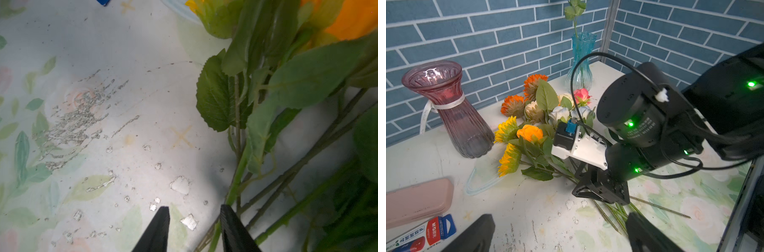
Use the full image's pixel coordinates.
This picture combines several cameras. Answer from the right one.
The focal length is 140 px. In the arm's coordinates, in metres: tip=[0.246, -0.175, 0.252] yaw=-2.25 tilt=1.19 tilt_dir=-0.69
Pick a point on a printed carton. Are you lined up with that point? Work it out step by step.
Printed carton: at (417, 236)
Where the gripper would land if it went straight down: (556, 249)
Error right in the image ≈ -0.273 m
Error up in the image ≈ 0.018 m
Image right, in the arm's axes = (cos(yaw), sin(yaw)) = (cos(-2.25), sin(-2.25)) = (-0.628, -0.778)
Image up, in the arm's axes = (-sin(yaw), cos(yaw)) = (0.778, -0.628)
Move = error right · image right + error up · image up = -0.273 · (-0.628, -0.778) + 0.018 · (0.778, -0.628) = (0.185, 0.201) m
New position = tip + move = (0.246, -0.175) + (0.185, 0.201) = (0.431, 0.026) m
Length of the move = √(0.185² + 0.201²) = 0.273 m
Lined up (within 0.02 m)? 0.273 ≥ 0.02, so no
